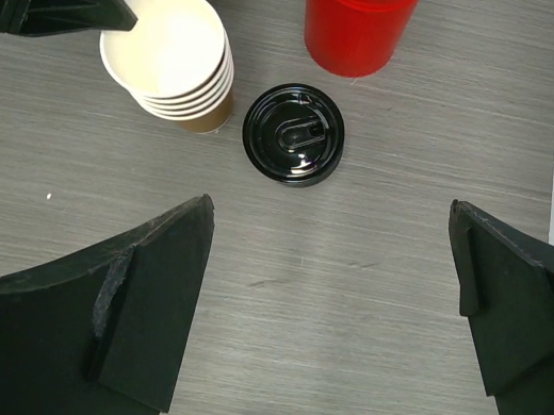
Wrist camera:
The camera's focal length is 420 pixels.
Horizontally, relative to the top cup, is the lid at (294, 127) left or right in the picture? right
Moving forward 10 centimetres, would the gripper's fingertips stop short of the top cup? yes
